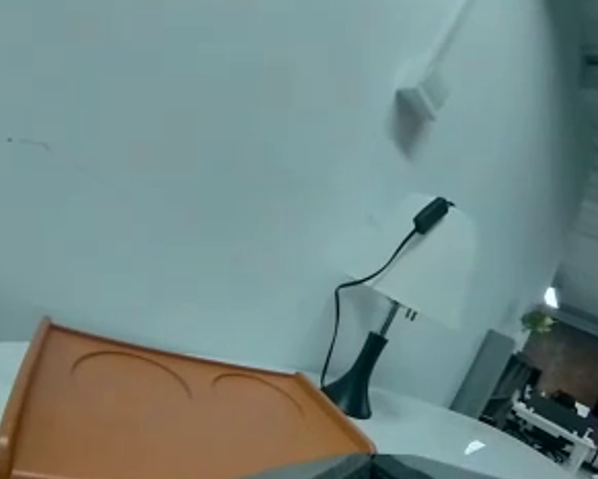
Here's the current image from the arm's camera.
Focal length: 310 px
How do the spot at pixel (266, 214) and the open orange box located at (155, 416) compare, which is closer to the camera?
the open orange box located at (155, 416)
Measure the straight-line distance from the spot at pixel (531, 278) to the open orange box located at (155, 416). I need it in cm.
175.8 centimeters
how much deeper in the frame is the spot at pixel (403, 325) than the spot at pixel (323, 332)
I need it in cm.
15.3 centimeters
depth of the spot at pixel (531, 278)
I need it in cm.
134.4 centimeters
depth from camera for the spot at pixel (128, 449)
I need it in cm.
13.5 centimeters
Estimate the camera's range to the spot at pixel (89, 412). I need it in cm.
14.7 centimeters
